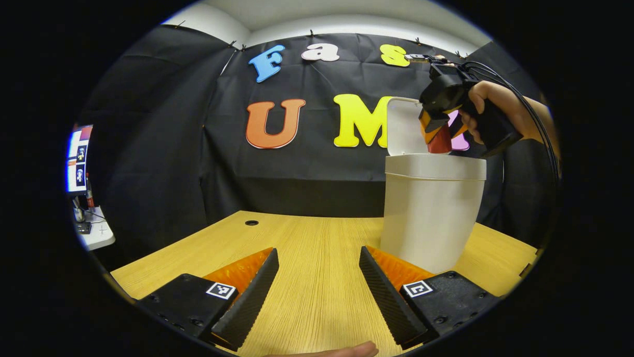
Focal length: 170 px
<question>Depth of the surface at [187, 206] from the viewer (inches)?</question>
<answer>23.6 inches</answer>
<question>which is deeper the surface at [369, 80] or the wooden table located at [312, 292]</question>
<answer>the surface at [369, 80]</answer>
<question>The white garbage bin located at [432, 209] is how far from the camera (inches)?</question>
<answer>8.3 inches</answer>
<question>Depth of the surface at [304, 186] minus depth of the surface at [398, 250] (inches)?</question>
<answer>17.2 inches</answer>
